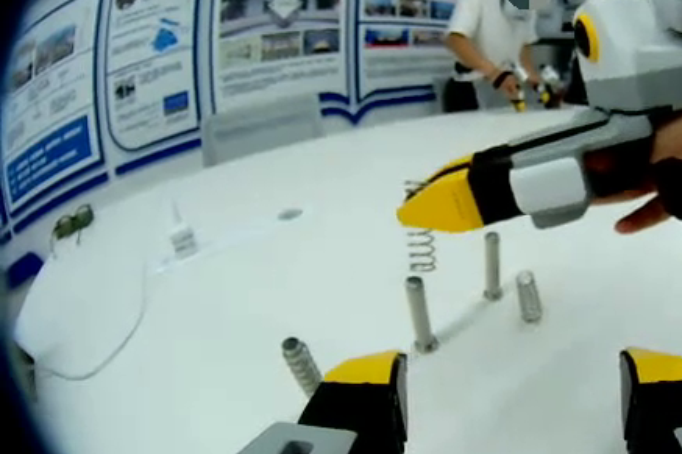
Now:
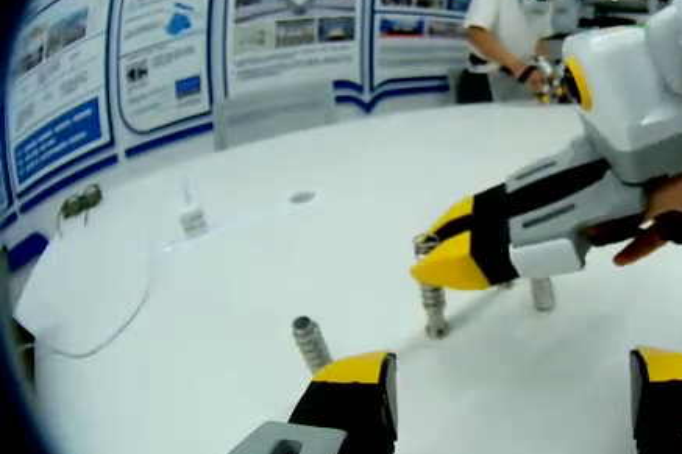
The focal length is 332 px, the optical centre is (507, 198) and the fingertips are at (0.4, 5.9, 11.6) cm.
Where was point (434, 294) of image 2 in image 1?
[422, 310]
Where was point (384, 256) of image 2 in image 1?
[373, 271]
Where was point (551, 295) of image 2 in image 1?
[539, 305]
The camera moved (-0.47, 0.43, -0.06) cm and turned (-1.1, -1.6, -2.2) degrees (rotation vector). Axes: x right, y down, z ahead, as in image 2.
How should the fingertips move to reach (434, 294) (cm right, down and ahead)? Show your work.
Same point in image 1: (422, 310)
Lens distortion: small
Corrected for the turn = (422, 310) rotated by (1.1, 1.6, 2.2) degrees = (428, 299)
Disparity in x = 428 - 434 = -6 px, too small to triangulate
Depth ~ 19.9 cm
Right of the camera ~ -4.6 cm
Down from the camera ~ 6.0 cm
From the fingertips = (right, down, depth) - fingertips = (-4.6, 6.0, 19.9) - (0.4, 5.9, 11.6) = (-5.0, 0.1, 8.3) cm
Would the fingertips close on that exact spot? no
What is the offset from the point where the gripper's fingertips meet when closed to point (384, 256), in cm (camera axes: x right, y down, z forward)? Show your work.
Same point in image 1: (373, 271)
Lens distortion: small
Corrected for the turn = (373, 271) rotated by (1.1, 1.6, 2.2) degrees = (382, 259)
Disparity in y = 259 - 256 = 3 px, too small to triangulate
Depth ~ 29.9 cm
Right of the camera ~ -11.7 cm
Down from the camera ~ 5.5 cm
From the fingertips = (right, down, depth) - fingertips = (-11.7, 5.5, 29.9) - (0.4, 5.9, 11.6) = (-12.1, -0.4, 18.3) cm
Would the fingertips close on that exact spot? no
